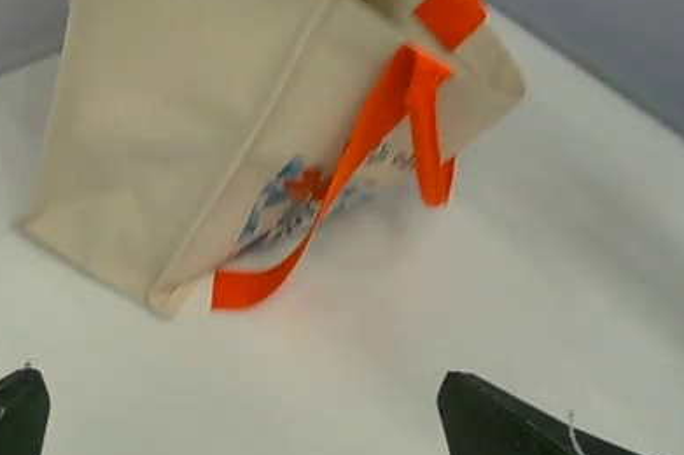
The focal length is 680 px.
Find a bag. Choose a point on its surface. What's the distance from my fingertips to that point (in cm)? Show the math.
Where the fingertips would meet: at (247, 392), depth ≈ 14.9 cm
Bag: at (224, 62), depth ≈ 40.6 cm
Forward = object depth − fingertip depth = 40.6 − 14.9 = 25.7 cm
Right of the fingertips ≈ -1.7 cm
Down from the fingertips ≈ -16.4 cm
Distance = √(forward² + right² + down²) = √(25.7² + (-1.7)² + (-16.4)²) = 30.5 cm
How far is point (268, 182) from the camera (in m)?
0.466
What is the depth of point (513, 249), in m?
0.578
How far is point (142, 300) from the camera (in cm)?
51.3
